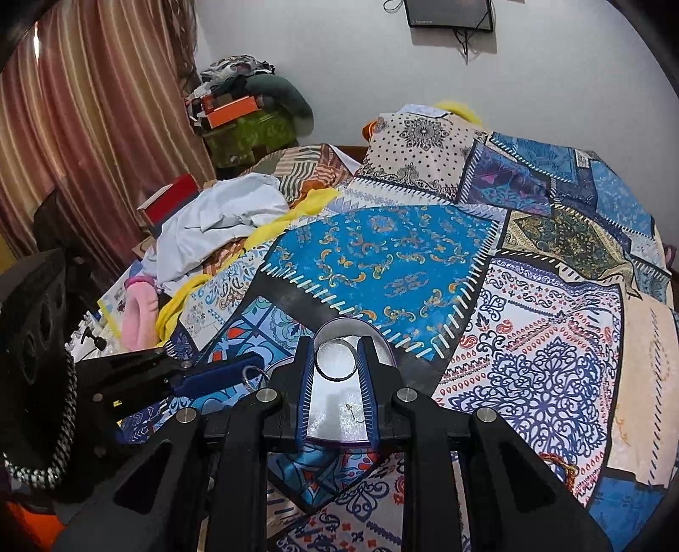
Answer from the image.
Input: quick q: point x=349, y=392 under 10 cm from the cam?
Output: No.
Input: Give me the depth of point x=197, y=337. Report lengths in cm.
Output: Around 30 cm.
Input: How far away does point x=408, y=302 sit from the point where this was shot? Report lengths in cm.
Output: 23 cm from the camera.
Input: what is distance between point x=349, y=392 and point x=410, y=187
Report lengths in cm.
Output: ~41 cm
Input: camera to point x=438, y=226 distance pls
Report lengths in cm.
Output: Close to 32 cm.
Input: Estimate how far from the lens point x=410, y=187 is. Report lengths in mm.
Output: Roughly 464 mm.
